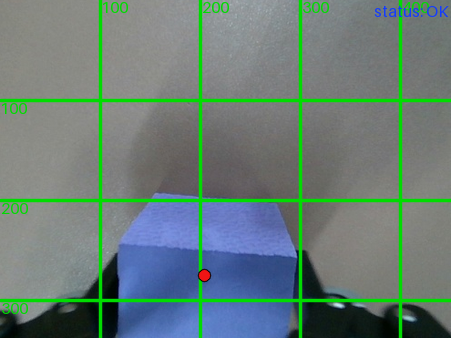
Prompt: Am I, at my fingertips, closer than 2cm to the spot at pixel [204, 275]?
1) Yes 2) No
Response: 2) No

